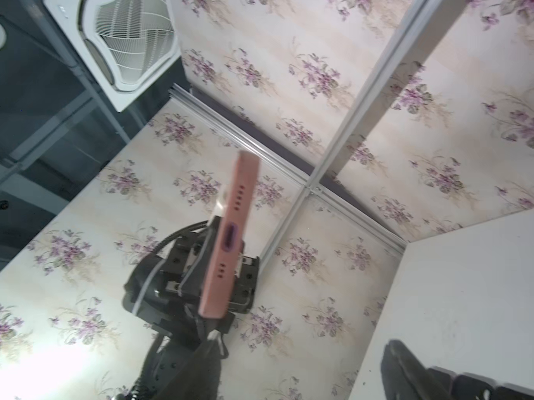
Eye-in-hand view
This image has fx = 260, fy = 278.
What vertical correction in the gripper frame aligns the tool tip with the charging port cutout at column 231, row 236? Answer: Up by 1.0in
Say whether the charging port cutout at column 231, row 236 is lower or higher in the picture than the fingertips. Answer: Higher
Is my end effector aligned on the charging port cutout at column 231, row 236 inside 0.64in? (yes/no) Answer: No
